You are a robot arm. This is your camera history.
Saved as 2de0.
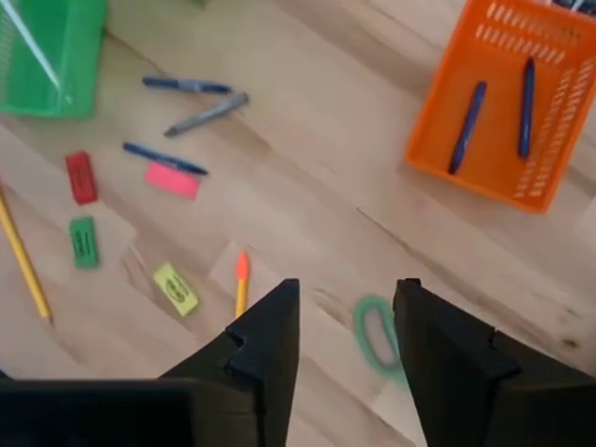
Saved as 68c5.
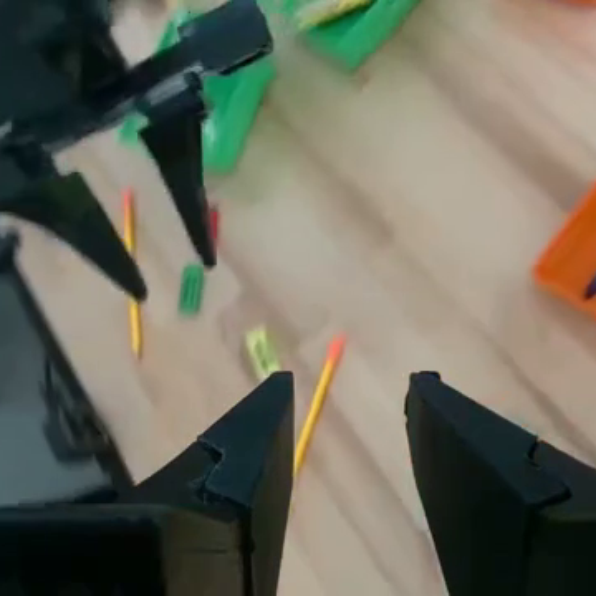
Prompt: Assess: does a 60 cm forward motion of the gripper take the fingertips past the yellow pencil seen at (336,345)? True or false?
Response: true

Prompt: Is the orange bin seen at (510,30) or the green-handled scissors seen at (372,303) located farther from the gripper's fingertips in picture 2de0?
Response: the orange bin

